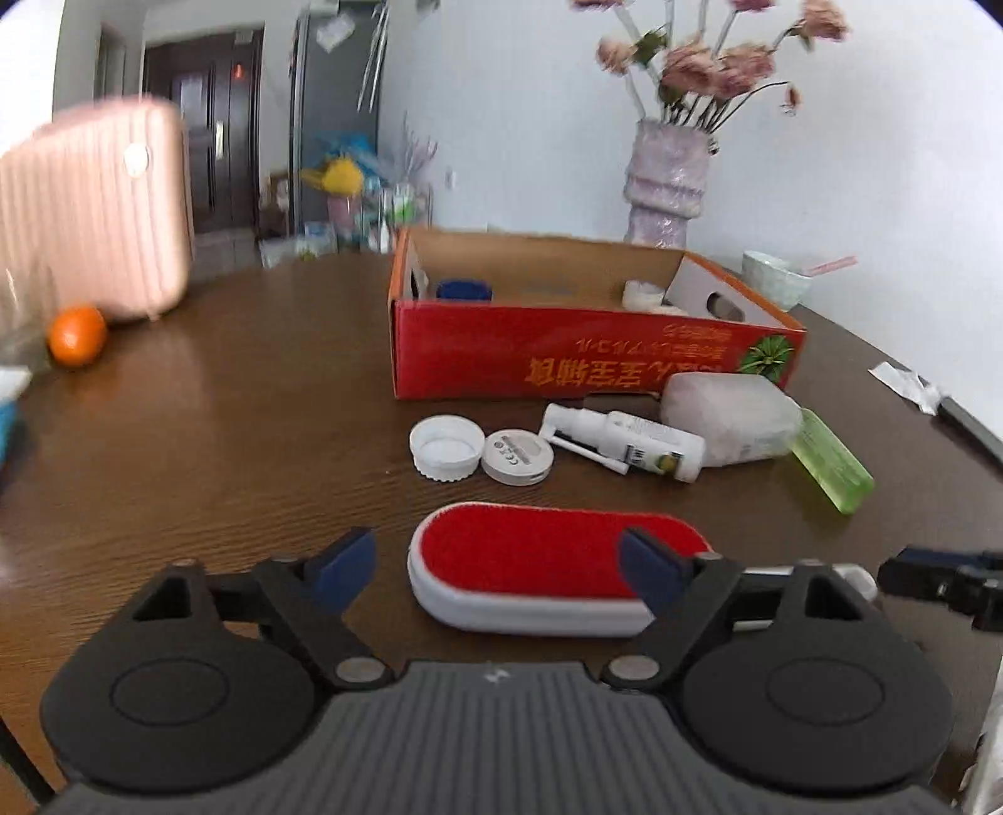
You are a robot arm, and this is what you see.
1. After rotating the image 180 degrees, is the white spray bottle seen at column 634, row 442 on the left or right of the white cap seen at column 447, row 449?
left
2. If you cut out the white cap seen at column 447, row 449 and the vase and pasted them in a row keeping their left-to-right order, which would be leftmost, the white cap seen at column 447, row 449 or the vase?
the white cap
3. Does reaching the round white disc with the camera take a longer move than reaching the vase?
no
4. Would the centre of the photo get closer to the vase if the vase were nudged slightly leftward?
yes
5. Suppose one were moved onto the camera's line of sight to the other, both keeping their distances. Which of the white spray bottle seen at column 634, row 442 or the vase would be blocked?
the vase
